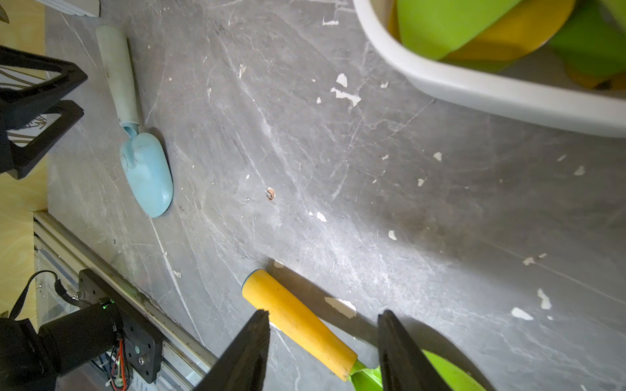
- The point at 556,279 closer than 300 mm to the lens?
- yes
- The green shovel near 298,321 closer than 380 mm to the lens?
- yes
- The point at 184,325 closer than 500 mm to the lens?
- yes
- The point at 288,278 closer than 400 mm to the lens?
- yes
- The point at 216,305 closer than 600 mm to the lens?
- yes
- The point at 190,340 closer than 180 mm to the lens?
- no
